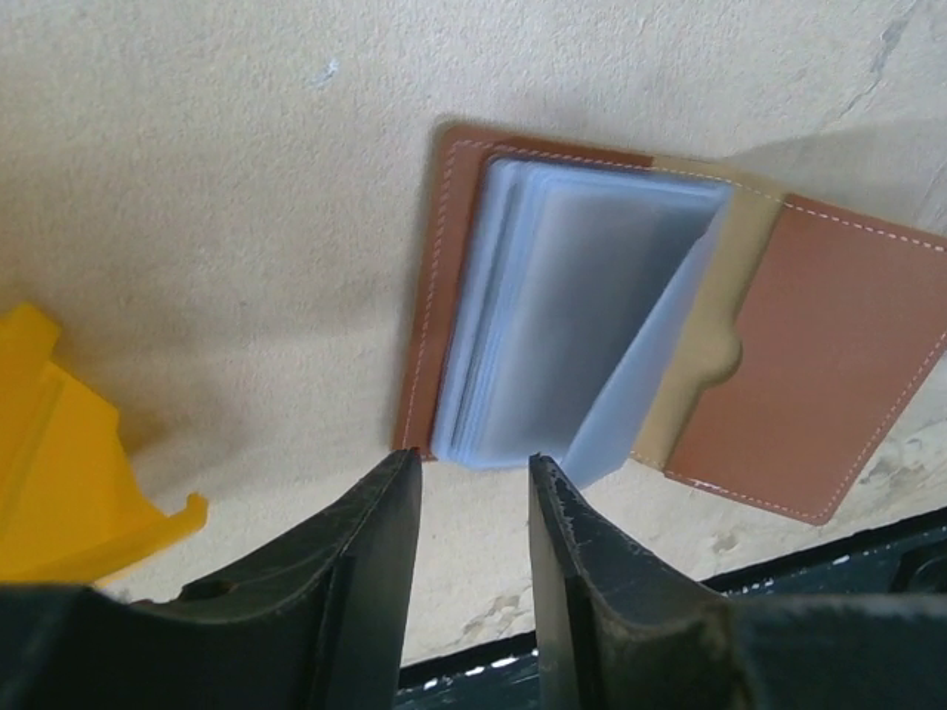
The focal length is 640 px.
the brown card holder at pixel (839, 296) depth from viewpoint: 191 millimetres.
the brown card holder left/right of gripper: Right.
